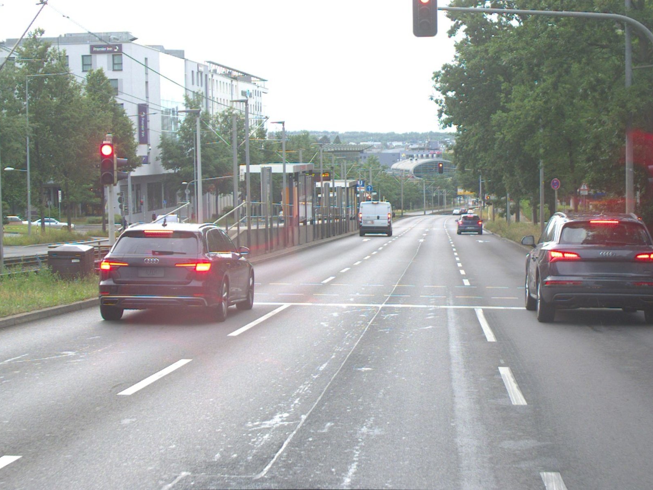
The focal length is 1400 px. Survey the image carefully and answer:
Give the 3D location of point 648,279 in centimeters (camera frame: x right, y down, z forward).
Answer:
(461, 49, 2011)

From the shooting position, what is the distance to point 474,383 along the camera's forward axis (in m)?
13.1

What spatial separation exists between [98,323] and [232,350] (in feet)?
13.5

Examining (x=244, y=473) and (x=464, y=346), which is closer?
(x=244, y=473)

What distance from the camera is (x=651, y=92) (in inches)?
1310

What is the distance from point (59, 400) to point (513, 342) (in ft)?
25.7

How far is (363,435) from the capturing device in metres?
9.82

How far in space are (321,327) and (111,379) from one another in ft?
22.4

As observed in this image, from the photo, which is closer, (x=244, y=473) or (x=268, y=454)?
(x=244, y=473)

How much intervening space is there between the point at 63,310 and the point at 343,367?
757 cm

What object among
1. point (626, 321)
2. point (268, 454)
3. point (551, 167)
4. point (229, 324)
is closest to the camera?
point (268, 454)

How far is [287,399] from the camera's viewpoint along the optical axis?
38.3 ft

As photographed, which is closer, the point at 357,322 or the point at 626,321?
the point at 357,322

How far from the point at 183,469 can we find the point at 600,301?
41.2ft

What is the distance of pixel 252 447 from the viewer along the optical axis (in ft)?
30.4

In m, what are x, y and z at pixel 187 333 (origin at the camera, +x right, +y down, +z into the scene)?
(-1.81, 1.15, 18.16)

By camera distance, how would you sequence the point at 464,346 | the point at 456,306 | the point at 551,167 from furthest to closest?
1. the point at 551,167
2. the point at 456,306
3. the point at 464,346

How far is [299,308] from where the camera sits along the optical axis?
23.7 metres

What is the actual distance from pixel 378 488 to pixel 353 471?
63cm

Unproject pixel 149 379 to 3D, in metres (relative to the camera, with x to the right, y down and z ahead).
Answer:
(-1.64, 1.25, 12.99)

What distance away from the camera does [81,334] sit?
17.9m

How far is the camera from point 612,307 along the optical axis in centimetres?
2039

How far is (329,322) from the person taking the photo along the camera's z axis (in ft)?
66.9
